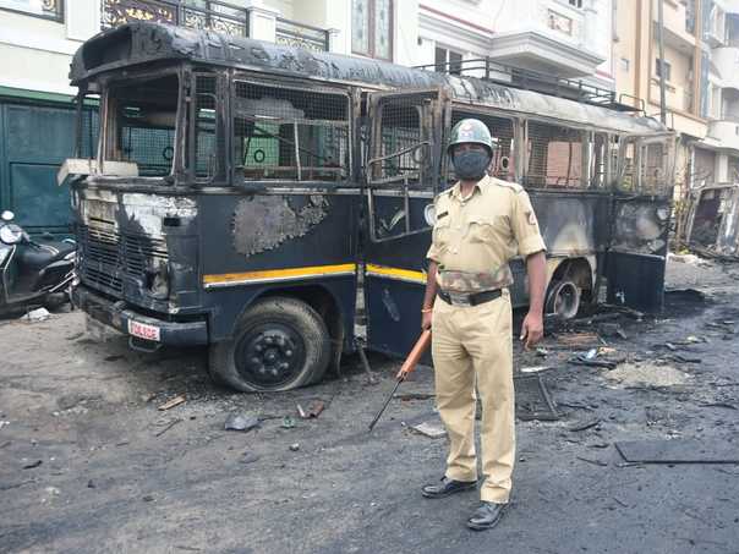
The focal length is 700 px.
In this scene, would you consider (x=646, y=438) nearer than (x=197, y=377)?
Yes

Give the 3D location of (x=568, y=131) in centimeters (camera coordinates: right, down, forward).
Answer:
(215, -157, 756)

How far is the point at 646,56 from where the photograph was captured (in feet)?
80.2

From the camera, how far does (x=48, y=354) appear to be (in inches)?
259

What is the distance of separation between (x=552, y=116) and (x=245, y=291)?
12.7 ft

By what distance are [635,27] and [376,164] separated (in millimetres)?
21631

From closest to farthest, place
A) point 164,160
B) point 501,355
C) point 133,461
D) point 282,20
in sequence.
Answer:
point 501,355 → point 133,461 → point 164,160 → point 282,20

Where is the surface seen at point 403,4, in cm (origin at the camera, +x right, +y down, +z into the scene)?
(67, -546, 1398)

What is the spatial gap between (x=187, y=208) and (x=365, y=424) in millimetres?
1983

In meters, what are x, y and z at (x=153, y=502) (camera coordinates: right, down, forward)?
(-1.16, 1.21, 3.75)

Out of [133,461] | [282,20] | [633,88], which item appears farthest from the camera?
[633,88]

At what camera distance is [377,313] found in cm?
591

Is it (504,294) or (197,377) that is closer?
(504,294)

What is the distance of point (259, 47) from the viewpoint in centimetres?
525

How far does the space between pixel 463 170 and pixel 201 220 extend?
2.20m

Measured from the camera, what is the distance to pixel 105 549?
324cm

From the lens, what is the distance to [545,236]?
7405mm

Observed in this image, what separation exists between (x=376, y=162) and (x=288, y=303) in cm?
137

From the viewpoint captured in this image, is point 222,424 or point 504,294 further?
point 222,424

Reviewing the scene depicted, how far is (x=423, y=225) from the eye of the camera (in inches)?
215

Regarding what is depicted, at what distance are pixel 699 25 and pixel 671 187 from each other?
25.3 meters

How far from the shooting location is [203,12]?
396 inches

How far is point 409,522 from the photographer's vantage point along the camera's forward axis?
3471mm
